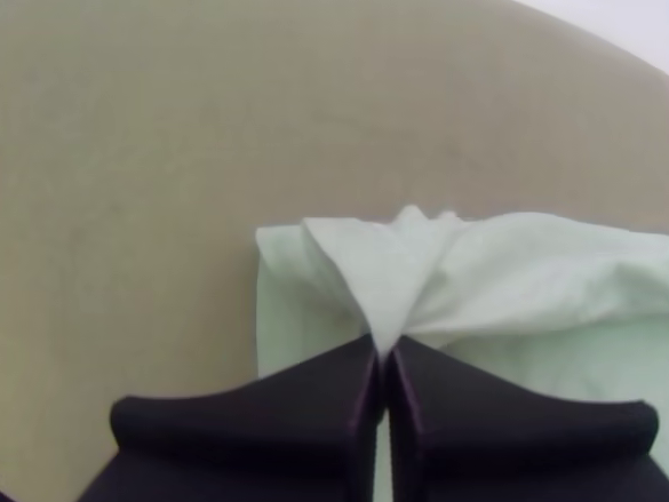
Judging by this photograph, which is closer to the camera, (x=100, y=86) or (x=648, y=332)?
(x=100, y=86)

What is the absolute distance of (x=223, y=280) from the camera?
0.564 ft

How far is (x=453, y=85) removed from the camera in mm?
213

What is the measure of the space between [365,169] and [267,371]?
106 mm

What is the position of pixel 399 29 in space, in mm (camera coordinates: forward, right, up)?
(215, 37, 138)

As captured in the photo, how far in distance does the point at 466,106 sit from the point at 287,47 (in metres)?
0.109

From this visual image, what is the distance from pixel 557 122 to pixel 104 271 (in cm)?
27.9

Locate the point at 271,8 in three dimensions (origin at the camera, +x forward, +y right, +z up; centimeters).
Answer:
(20.4, -4.2, 14.5)

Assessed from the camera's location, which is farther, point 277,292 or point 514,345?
point 514,345

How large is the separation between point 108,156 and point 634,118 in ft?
1.223

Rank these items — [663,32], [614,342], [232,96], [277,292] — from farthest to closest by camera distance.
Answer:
[663,32]
[614,342]
[232,96]
[277,292]

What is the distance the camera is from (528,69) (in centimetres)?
22.8

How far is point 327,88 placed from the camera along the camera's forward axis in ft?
0.650

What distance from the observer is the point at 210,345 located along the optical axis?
165mm

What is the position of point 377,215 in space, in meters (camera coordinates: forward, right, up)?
(0.188, 0.021, 0.017)

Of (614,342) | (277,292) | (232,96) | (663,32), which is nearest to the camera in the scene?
(277,292)

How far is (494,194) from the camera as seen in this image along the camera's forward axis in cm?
20.1

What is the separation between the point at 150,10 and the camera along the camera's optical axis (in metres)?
0.191

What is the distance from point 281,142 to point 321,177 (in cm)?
2.7

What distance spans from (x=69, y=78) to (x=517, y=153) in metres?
0.271

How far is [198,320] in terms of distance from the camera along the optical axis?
0.167 metres

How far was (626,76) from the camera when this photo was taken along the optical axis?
0.254 m

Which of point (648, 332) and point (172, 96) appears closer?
point (172, 96)
